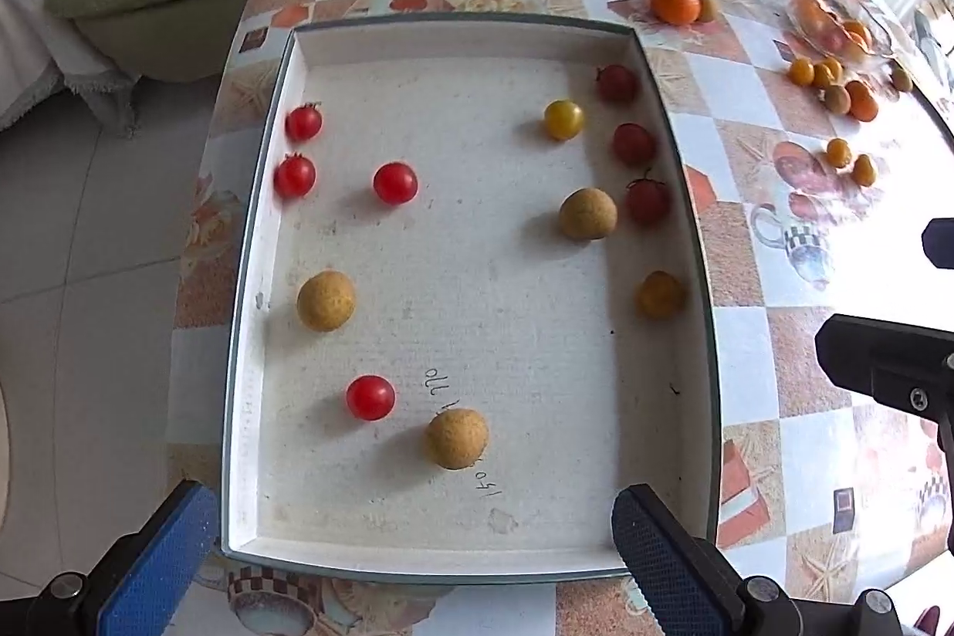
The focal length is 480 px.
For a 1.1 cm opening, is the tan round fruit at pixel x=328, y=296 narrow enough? no
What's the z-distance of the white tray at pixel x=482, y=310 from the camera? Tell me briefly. Estimated at 22.1 cm.
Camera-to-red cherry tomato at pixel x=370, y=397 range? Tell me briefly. Roughly 20.1 cm.
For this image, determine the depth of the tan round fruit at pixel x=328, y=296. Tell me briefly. Approximately 20.5 cm.
